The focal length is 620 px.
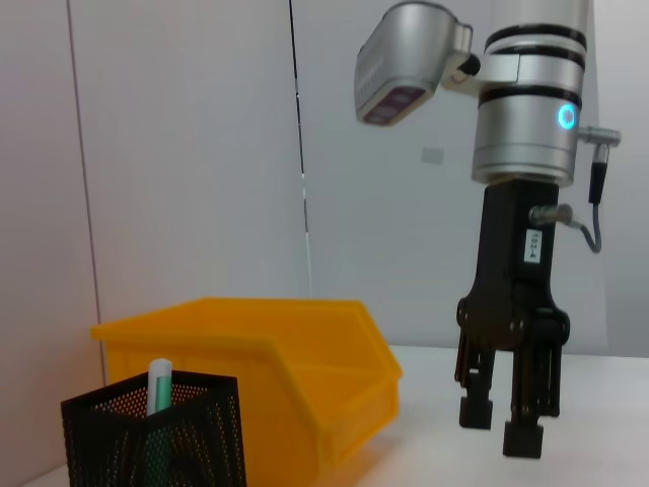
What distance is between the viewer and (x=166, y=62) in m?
0.661

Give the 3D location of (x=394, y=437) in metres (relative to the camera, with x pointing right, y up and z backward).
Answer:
(0.067, -0.167, -0.539)

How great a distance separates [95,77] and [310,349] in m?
0.319

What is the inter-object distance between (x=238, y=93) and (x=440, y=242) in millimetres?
326

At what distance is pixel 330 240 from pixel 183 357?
0.459 meters

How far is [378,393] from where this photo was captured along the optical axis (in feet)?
1.581

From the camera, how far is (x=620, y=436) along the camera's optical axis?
510 mm

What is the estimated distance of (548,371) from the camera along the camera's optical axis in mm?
347

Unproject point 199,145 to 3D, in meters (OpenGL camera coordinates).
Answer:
(-0.134, 0.114, -0.702)

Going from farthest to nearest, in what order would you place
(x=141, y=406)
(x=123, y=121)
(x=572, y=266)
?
(x=572, y=266), (x=123, y=121), (x=141, y=406)

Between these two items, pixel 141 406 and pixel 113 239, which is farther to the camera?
pixel 113 239

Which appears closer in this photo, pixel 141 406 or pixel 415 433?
pixel 141 406

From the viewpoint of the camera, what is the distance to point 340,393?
0.534 meters

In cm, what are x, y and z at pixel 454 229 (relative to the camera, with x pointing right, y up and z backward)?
(18.1, 2.1, -81.5)

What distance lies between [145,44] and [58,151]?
166 mm

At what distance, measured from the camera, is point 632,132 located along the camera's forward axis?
1.171 meters

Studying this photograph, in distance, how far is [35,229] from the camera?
0.514 m

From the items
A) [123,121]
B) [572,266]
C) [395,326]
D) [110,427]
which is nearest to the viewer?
[110,427]

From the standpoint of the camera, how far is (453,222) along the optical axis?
2.675 ft

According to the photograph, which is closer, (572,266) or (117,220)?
(117,220)

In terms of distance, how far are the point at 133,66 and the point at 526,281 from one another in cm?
44.7

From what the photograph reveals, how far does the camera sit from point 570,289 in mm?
762

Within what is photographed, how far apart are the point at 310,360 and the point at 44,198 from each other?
266 mm
